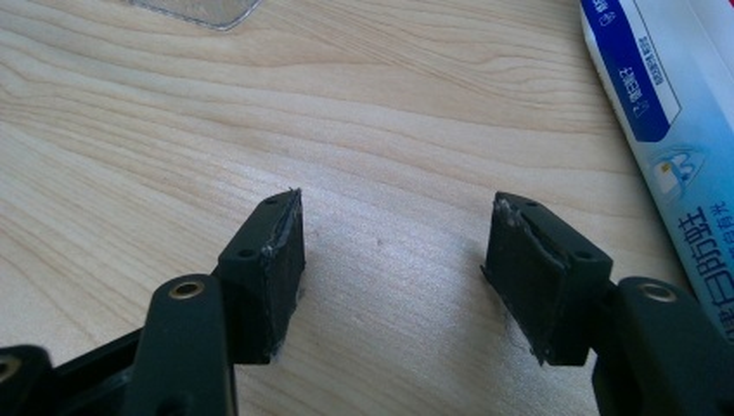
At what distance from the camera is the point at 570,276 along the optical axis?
65mm

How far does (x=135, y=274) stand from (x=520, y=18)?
178mm

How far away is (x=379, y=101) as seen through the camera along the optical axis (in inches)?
5.48

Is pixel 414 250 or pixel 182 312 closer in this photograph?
pixel 182 312

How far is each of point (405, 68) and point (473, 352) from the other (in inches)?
4.18

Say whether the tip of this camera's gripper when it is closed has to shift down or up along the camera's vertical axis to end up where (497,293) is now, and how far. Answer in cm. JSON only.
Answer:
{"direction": "down", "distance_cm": 1.7}

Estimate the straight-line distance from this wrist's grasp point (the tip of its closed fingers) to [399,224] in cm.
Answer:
0.3

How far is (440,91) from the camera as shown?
14.2 centimetres

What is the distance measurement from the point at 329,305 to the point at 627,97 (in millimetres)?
115

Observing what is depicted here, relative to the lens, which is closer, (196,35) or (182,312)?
(182,312)

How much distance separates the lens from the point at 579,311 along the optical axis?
0.221ft

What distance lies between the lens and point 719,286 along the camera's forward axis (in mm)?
88

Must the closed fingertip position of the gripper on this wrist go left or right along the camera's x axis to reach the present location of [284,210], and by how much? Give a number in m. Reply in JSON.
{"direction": "left", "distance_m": 0.027}

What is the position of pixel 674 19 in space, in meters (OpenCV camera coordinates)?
(0.094, -0.057, 0.114)

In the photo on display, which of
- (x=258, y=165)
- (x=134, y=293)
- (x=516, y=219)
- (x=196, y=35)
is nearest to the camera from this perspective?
(x=516, y=219)

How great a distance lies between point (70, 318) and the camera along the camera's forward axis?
0.100 metres

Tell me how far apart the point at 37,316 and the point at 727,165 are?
181 mm

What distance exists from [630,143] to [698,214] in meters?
0.035

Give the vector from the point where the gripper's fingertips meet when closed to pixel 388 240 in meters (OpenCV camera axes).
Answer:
(-0.002, 0.003, 0.000)

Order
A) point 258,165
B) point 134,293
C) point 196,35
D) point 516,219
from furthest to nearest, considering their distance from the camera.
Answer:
1. point 196,35
2. point 258,165
3. point 134,293
4. point 516,219

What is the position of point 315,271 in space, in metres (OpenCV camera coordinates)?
(-0.014, 0.018, 0.107)

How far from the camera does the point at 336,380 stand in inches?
3.67

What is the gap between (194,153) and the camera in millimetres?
128

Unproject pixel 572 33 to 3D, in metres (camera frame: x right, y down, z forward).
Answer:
(0.088, -0.074, 0.160)

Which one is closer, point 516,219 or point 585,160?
point 516,219

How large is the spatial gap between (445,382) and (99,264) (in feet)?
0.333

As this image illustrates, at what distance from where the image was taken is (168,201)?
0.118 m
